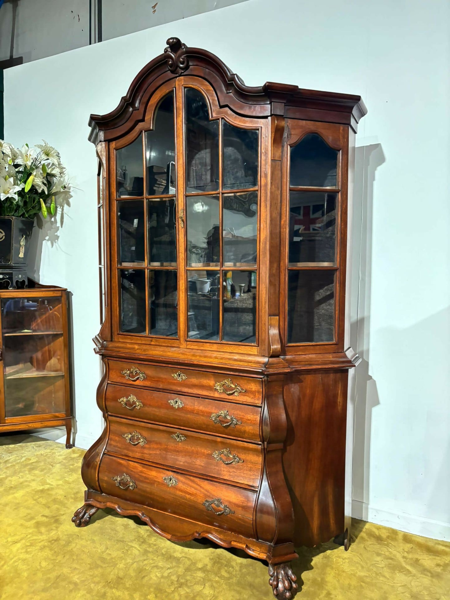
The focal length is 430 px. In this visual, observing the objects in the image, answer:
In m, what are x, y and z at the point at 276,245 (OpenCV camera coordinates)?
(0.20, -0.21, 1.67)

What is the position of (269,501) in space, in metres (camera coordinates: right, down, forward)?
(0.17, 0.77, 1.63)

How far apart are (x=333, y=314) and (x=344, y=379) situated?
287 mm

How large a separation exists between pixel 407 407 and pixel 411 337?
0.33 meters

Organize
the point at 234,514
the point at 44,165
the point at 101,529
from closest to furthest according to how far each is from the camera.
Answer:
the point at 234,514, the point at 101,529, the point at 44,165

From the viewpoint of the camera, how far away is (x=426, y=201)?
194 centimetres

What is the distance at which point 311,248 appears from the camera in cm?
177

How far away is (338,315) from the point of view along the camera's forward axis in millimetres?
1788

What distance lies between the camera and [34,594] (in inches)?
63.3

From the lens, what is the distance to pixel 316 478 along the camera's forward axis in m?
1.80

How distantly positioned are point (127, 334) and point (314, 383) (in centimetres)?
87

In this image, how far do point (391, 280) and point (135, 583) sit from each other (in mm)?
1696

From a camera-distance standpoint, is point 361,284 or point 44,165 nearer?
point 361,284

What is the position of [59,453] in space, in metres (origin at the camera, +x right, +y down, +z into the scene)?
(-1.10, 1.02, 2.83)

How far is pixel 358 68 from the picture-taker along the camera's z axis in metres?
2.02

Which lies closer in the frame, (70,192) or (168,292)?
(168,292)

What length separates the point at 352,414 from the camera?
193cm

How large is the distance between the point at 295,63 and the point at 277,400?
166 centimetres

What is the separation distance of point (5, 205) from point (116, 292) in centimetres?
133

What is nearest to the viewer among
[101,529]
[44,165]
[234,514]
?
[234,514]

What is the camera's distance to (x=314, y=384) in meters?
1.77

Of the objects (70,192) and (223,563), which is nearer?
(223,563)

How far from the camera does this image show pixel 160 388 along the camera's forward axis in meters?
1.90
